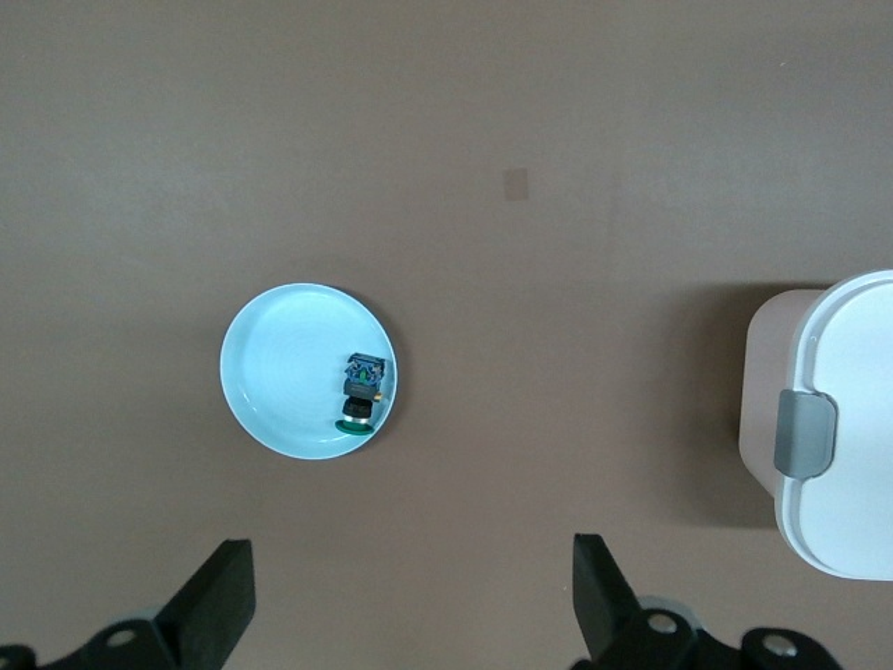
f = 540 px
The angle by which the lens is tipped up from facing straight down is 9°.
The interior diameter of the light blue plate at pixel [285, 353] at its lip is 17.4 cm.
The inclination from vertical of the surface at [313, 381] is 90°.
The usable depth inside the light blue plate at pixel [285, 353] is 1.7 cm.
